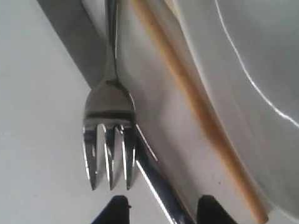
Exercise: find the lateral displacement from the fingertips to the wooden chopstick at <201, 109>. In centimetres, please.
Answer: For the wooden chopstick at <201, 109>: 2 cm right.
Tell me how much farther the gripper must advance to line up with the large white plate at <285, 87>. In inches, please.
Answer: I'd say 2 in.
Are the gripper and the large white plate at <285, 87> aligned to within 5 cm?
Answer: no
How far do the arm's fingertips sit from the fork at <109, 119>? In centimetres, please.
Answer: 5 cm.
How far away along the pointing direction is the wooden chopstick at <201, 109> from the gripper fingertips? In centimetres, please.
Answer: Estimated 4 cm.
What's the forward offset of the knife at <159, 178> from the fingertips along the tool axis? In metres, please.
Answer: Around 0.03 m forward.
